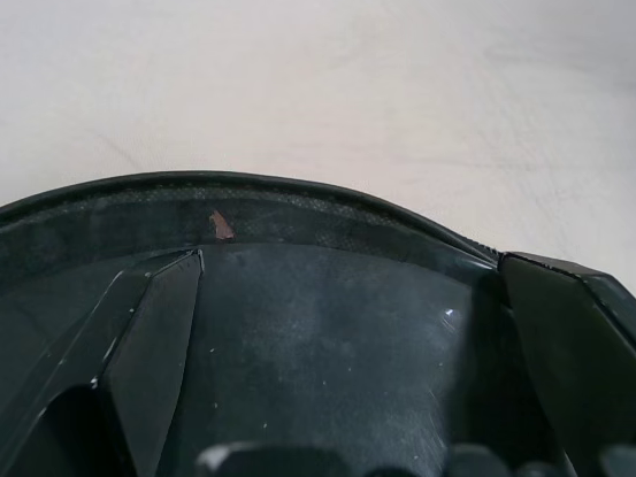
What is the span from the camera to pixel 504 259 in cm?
10.2

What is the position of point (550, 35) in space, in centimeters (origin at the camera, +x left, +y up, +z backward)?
(-11.0, 9.7, -21.1)

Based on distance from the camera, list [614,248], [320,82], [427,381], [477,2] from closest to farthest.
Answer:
1. [427,381]
2. [614,248]
3. [320,82]
4. [477,2]

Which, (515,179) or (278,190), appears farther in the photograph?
(515,179)

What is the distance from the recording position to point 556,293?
0.080 metres

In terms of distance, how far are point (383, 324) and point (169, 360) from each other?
4.7 centimetres

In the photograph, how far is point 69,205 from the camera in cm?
11.0

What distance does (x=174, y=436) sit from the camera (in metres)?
0.087

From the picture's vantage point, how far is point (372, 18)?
0.682 feet

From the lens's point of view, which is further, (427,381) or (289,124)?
(289,124)

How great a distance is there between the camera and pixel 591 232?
14.2cm

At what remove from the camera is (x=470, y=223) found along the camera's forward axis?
5.53 inches

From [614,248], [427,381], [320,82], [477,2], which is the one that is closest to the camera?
[427,381]

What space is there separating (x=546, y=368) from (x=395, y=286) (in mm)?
36

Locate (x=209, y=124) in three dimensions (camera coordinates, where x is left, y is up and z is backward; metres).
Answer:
(0.038, 0.040, -0.158)

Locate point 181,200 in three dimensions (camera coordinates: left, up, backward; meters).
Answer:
(0.034, 0.010, -0.114)

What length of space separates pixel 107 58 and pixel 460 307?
0.164 m

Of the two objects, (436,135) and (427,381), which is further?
(436,135)

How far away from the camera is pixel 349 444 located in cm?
8.8

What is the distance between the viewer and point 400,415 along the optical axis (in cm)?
9.1

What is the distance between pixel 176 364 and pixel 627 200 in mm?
150

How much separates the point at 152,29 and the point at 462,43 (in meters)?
0.138
